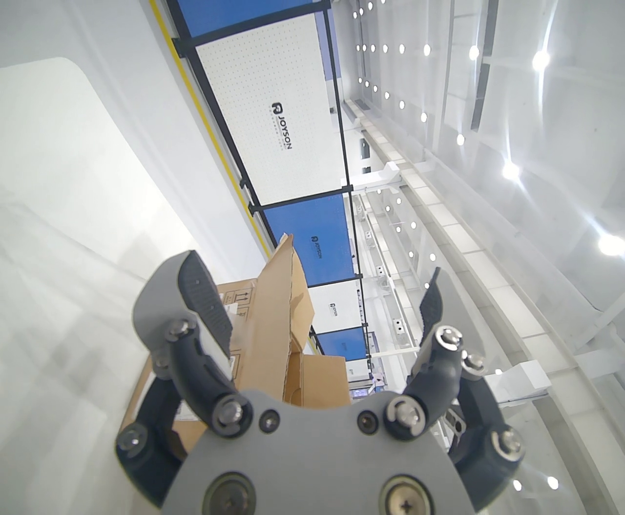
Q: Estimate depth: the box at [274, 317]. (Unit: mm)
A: It's about 264 mm away.
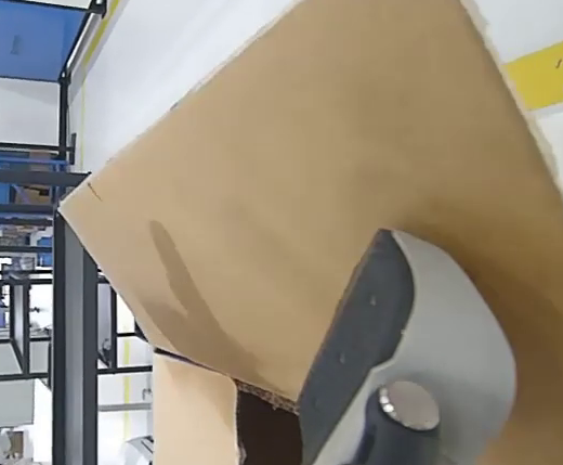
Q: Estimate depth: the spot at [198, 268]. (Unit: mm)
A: It's about 193 mm away.
